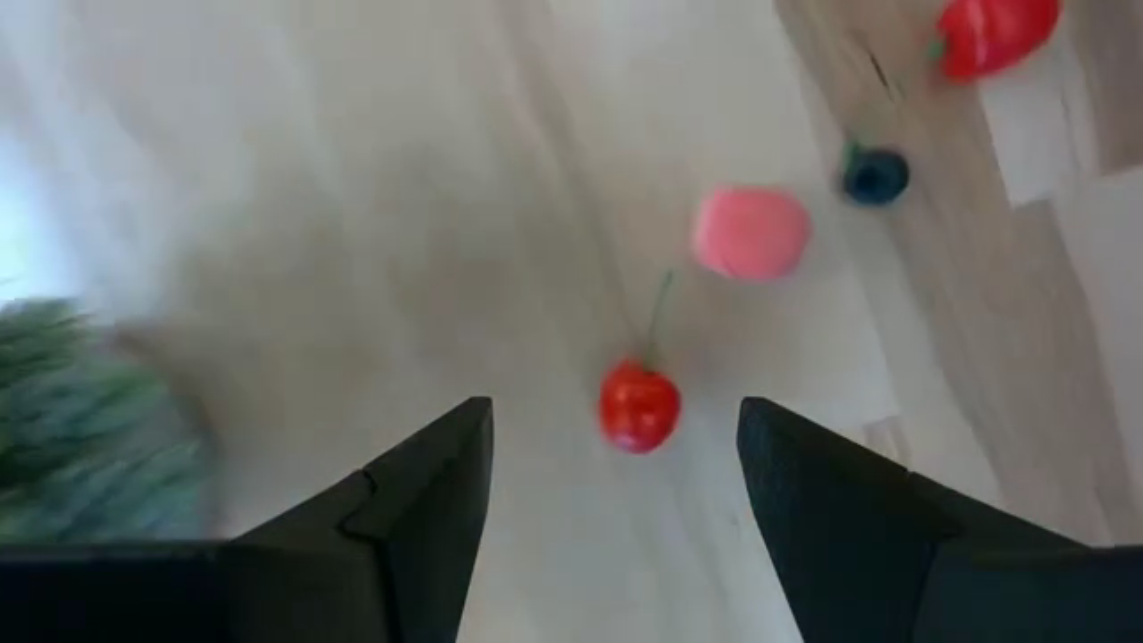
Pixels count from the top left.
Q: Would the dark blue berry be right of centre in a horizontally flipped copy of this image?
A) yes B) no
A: B
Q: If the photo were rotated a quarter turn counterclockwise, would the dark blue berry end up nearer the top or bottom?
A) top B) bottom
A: A
